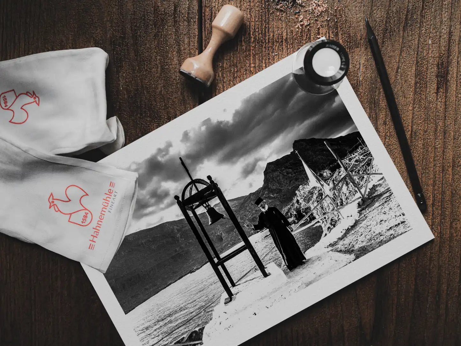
The overall length of the pencil at pixel (x=395, y=119) works out to 17.7 centimeters.
For the pencil at pixel (x=395, y=119), the width is 0.8 centimeters.
The width across the magnifying loupe at pixel (x=320, y=66) works out to 4.6 centimeters.
